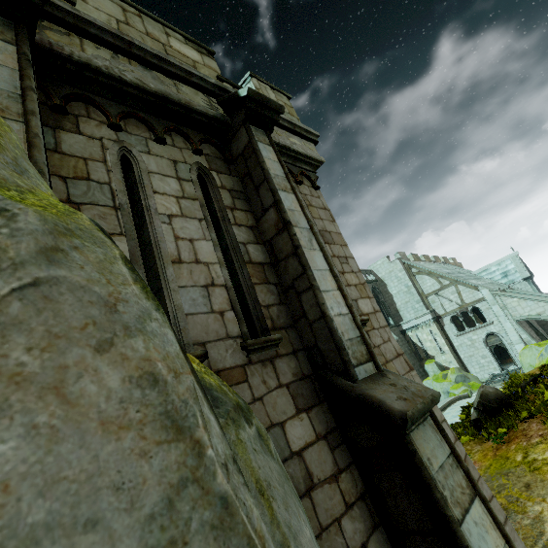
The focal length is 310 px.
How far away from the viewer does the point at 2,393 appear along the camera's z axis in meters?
0.58

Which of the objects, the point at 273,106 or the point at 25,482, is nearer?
the point at 25,482

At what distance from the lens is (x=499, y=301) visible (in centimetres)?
2738

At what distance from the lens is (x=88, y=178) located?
299cm

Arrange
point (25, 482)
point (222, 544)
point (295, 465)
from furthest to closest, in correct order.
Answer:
point (295, 465), point (222, 544), point (25, 482)

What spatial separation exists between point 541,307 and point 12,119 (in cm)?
3334

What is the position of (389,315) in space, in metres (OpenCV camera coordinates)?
(12.45, 4.46, 33.76)

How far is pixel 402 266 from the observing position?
32.9 meters

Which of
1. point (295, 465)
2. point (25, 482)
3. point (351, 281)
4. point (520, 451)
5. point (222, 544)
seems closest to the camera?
point (25, 482)

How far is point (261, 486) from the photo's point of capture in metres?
1.49

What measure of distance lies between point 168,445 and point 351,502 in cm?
301

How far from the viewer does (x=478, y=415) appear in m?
11.4

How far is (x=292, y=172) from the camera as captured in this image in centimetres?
574

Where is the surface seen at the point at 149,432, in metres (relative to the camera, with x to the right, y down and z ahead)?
(-0.29, 0.36, 0.72)

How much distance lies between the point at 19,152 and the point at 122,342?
39.0 inches

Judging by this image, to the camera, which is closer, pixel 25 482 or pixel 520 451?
pixel 25 482

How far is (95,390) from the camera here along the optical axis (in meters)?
0.69

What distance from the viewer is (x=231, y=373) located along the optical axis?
9.64 feet

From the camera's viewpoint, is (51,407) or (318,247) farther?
(318,247)

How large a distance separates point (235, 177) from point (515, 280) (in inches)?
1611

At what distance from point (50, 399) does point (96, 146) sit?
3376 mm

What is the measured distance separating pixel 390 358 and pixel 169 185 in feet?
13.0

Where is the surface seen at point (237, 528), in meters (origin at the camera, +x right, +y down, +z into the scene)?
(-0.09, 0.59, 0.73)
